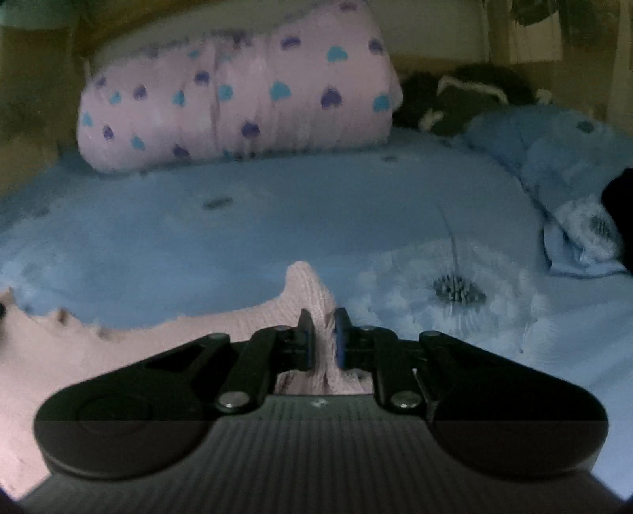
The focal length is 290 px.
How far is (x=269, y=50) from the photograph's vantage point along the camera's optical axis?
51.4 centimetres

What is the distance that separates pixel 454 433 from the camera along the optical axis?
0.141 feet

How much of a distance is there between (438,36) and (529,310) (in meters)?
1.127

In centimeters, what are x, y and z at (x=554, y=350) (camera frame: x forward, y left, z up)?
(15.6, -17.2, -7.7)

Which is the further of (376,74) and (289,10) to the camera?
(289,10)

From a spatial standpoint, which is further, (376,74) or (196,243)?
(376,74)

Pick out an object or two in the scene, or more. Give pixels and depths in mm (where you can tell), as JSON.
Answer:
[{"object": "sheet", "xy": [237, 237], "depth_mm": 347}, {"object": "blue pillow", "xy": [554, 158], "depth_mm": 372}, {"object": "garment", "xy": [118, 356]}]

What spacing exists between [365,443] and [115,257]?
0.395 m

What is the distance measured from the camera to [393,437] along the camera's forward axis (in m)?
0.045

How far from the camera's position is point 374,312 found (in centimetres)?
21.8

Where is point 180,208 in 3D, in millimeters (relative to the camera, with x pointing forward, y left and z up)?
(449, 233, 62)

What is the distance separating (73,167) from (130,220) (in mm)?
938

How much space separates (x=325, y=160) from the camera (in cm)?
59.2

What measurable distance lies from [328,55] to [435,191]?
0.346 metres

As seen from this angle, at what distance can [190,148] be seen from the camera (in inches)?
23.91

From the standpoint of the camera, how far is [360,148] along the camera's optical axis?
0.637 metres

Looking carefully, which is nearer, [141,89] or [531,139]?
[531,139]

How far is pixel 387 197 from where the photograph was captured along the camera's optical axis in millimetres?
409
